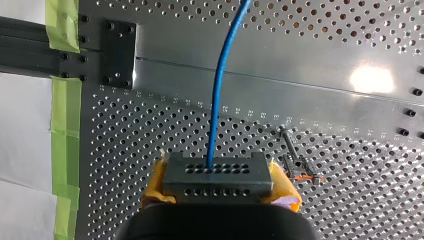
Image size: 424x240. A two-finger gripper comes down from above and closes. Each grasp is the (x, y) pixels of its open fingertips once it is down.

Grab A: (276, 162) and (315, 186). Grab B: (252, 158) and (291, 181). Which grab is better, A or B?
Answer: A

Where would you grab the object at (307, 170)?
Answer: [[299, 153], [301, 186]]

